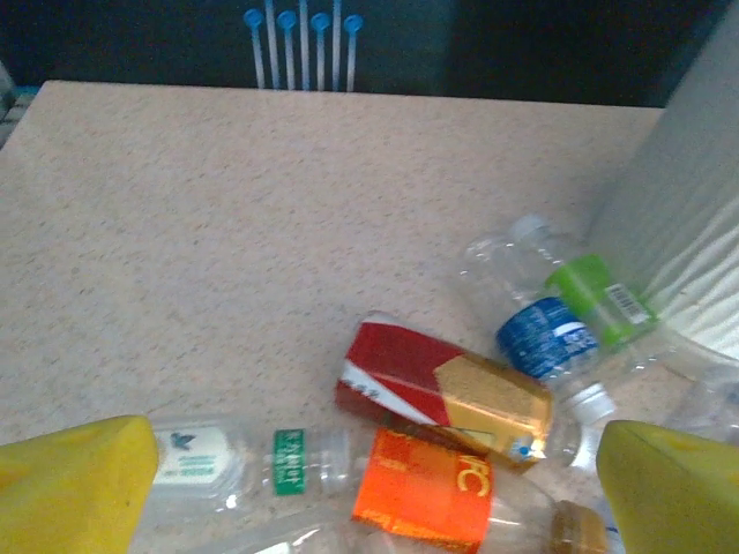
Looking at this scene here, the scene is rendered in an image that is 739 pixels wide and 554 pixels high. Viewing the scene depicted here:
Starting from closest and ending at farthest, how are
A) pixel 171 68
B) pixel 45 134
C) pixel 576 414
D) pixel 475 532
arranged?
pixel 475 532 < pixel 576 414 < pixel 45 134 < pixel 171 68

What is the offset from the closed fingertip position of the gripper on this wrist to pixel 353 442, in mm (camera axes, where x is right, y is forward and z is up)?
(-11, 192, -72)

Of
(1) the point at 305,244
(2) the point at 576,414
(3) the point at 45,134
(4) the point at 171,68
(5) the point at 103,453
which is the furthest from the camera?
(4) the point at 171,68

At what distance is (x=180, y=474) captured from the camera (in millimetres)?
254

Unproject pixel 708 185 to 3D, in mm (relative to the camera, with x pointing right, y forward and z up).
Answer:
(217, 284, 58)

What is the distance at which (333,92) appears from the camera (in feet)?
1.860

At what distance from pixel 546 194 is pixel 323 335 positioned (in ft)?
0.967

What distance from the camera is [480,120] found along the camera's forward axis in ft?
1.831

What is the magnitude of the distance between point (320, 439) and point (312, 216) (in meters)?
0.232

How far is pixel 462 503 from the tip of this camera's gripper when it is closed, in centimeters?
19.8

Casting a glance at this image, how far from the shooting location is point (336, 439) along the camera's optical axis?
28.5cm

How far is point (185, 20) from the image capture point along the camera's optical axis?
49.0 centimetres

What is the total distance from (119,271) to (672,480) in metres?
0.422

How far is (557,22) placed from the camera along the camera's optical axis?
509 millimetres

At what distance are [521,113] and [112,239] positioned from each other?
1.615ft

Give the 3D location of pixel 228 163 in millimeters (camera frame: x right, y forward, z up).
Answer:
(-152, 481, 121)

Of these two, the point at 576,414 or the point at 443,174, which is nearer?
the point at 576,414

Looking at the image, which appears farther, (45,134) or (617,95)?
(617,95)

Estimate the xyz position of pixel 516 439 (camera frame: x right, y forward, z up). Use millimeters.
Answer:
(93, 282, -102)

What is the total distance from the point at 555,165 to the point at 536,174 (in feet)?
0.108

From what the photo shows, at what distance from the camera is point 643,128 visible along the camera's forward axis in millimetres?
575

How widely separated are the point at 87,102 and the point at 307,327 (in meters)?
0.398

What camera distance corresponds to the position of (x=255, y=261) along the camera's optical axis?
1.351 ft

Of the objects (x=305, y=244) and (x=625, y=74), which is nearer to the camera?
(x=305, y=244)

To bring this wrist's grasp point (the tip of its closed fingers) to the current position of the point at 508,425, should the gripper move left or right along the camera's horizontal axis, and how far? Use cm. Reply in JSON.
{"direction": "right", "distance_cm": 8.6}

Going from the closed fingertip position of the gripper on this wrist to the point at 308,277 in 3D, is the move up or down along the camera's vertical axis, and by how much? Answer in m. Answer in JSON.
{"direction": "up", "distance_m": 0.033}

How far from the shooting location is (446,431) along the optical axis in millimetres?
288
